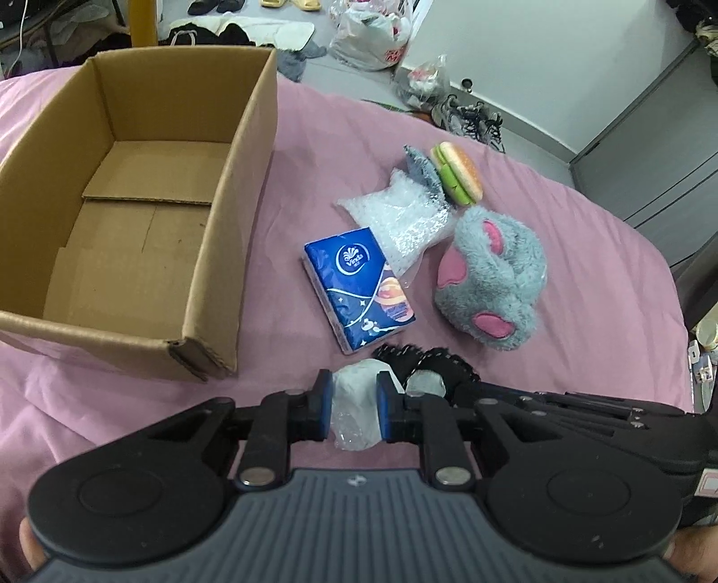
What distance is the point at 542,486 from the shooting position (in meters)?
0.05

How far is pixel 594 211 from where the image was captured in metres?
0.34

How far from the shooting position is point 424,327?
0.732 feet

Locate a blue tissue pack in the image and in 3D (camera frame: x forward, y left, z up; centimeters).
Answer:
[359,287], at (19.4, -0.2, 0.7)

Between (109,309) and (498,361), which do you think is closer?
(109,309)

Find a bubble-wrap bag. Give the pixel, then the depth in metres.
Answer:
(399,220), 0.227 metres

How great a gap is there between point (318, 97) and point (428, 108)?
3.005 ft

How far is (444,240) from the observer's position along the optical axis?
0.26m

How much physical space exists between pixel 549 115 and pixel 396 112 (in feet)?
4.04

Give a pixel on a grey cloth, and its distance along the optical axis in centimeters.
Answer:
(419, 163), 23.7 centimeters

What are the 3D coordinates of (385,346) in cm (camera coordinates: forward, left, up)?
(20.5, -1.8, -2.9)

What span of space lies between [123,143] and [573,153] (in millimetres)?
1636

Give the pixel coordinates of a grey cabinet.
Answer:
(663,148)

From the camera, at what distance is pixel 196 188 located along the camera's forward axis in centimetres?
21.4

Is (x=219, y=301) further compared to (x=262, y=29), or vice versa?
(x=262, y=29)

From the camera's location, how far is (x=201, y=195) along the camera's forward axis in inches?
8.39

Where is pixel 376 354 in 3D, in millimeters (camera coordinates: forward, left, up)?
(202, -13, -34)

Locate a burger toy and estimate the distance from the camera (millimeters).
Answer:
(457, 172), 243 millimeters

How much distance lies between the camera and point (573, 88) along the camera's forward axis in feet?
2.94

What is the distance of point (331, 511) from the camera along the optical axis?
0.167 ft

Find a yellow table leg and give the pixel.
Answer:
[143,22]

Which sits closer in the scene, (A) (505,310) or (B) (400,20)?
(A) (505,310)

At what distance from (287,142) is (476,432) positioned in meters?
0.25
